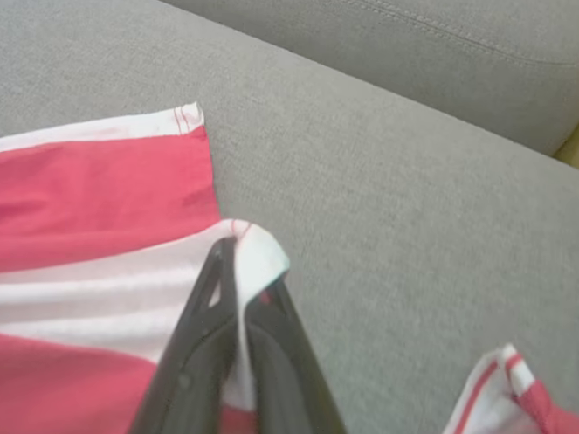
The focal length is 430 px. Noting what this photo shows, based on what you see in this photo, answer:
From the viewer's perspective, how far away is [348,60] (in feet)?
1.477

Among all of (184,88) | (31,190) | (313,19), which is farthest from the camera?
(313,19)

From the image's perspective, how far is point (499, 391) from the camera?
0.693 ft

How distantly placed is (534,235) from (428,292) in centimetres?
8.3

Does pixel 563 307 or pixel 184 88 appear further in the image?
pixel 184 88

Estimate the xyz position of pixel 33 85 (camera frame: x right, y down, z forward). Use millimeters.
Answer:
(-177, -92, 277)

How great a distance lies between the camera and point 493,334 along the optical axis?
0.775ft

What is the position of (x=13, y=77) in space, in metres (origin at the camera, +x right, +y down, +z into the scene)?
(-0.193, -0.099, 0.279)

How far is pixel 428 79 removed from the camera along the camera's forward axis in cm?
43.9

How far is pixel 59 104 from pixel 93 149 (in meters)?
0.058

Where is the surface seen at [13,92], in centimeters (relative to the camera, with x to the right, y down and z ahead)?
(-18.8, -8.6, 27.2)

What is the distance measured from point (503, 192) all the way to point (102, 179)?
9.68 inches

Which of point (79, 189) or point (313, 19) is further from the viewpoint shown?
point (313, 19)

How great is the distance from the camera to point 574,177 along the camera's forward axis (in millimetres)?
311

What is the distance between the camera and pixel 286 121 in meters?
0.290

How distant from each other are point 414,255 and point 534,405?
0.292 ft

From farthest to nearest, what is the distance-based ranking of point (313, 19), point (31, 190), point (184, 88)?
point (313, 19)
point (184, 88)
point (31, 190)

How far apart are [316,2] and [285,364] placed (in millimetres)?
430

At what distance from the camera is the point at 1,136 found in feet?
0.833

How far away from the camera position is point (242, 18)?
17.94 inches

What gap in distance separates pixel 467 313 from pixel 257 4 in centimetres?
36.3

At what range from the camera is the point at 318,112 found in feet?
0.979

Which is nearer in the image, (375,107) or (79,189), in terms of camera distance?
(79,189)
